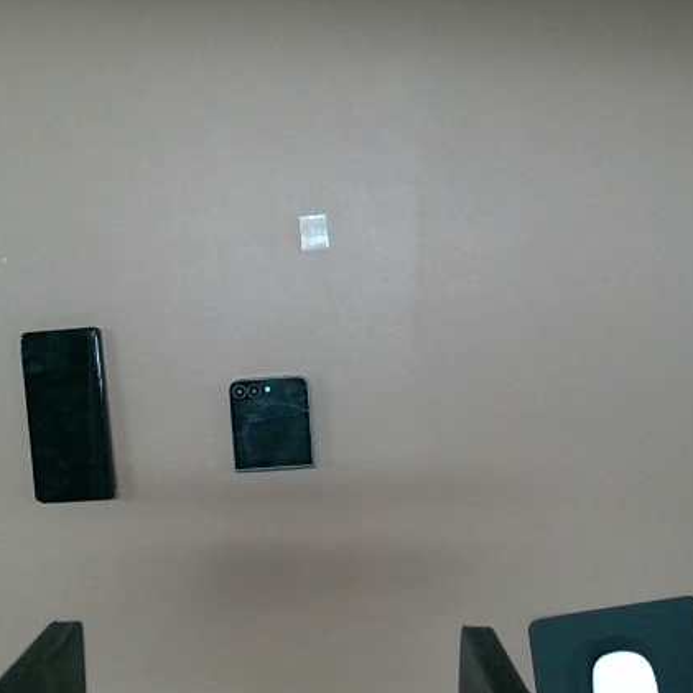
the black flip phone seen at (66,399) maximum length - 16 centimeters
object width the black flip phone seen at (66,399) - 7 centimeters
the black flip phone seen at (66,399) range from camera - 58 centimeters
